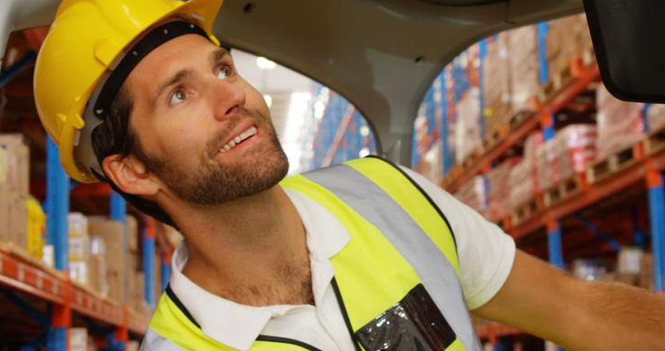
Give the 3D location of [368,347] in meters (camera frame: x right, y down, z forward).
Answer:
(0.07, 0.31, 1.86)

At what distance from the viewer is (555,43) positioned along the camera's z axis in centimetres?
781

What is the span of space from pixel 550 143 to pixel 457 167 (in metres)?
3.33

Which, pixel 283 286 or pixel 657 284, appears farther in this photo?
pixel 657 284

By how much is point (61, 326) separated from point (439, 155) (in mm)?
7688

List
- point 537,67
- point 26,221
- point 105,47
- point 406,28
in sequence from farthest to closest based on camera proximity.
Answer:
point 537,67, point 26,221, point 406,28, point 105,47

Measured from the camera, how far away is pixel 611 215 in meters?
9.20

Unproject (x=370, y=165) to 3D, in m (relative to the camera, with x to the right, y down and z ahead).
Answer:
(0.08, -0.02, 2.20)

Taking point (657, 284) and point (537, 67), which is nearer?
point (657, 284)

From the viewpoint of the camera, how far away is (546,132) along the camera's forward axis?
8297mm

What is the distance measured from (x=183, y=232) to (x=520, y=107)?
22.9 feet

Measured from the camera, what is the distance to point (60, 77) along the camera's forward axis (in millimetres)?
1847

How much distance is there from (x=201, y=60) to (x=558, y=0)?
0.94 metres

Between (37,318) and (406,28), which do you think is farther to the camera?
(37,318)

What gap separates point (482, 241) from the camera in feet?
6.88

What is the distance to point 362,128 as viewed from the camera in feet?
69.2

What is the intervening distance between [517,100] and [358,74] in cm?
638

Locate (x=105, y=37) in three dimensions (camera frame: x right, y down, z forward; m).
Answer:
(-0.39, -0.24, 1.80)

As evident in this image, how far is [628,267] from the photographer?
727cm

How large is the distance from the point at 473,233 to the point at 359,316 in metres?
0.36

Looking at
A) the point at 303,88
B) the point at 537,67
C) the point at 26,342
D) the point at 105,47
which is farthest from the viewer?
the point at 303,88

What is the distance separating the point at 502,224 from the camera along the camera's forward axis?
10157mm

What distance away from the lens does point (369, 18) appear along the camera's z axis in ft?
8.10
